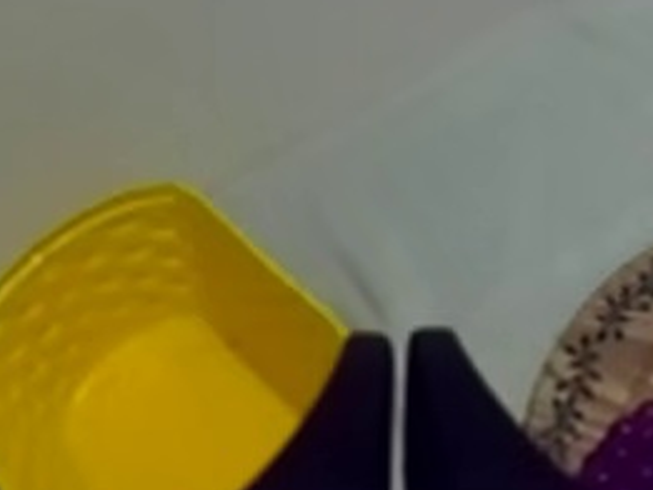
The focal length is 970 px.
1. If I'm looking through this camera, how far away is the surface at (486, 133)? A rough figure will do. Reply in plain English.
Seen from the camera, the surface at (486, 133) lies at a depth of 0.68 m.
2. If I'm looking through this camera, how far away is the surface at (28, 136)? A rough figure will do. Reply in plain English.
Seen from the camera, the surface at (28, 136) lies at a depth of 0.62 m.
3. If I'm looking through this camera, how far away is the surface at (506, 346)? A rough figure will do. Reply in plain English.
Seen from the camera, the surface at (506, 346) lies at a depth of 0.58 m.
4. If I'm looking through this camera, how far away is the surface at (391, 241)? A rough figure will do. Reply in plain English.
Seen from the camera, the surface at (391, 241) lies at a depth of 0.65 m.
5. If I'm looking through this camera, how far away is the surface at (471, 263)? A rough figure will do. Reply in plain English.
Seen from the camera, the surface at (471, 263) lies at a depth of 0.62 m.
